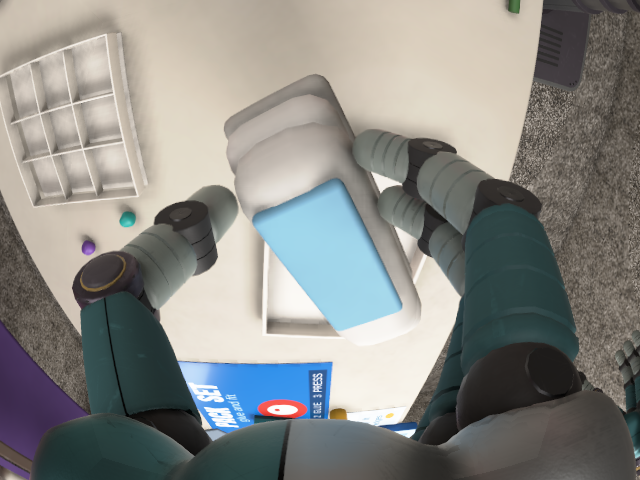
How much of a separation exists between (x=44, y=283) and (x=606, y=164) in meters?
3.264

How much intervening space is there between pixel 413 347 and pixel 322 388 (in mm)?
275

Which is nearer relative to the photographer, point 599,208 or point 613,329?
point 613,329

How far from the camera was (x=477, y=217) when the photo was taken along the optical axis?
0.351ft

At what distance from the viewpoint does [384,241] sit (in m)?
0.210

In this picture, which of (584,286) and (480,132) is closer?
(480,132)

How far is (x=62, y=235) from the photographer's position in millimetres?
474

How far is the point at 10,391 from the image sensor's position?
0.592m

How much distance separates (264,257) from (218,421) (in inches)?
31.43

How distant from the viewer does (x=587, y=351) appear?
1.264 metres

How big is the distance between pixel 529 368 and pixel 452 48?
0.426 metres

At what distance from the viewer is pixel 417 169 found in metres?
0.150

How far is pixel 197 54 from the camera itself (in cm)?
33.5

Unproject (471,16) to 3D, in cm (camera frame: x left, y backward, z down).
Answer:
(-19.8, -31.7, -29.2)

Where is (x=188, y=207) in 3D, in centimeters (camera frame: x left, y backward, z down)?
(7.2, -16.6, -1.8)

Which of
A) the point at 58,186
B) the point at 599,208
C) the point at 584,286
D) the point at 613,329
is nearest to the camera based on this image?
the point at 58,186

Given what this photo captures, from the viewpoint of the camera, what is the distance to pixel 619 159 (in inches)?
41.25

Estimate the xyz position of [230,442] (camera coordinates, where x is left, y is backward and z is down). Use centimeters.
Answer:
(1.4, -4.1, 3.1)

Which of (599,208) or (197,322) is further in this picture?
(599,208)

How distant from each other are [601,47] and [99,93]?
179.7 cm

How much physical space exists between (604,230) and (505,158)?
138.6 cm

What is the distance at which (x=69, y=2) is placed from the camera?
254 millimetres

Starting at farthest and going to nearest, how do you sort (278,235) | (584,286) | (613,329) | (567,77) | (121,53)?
(584,286) > (613,329) > (567,77) > (121,53) > (278,235)
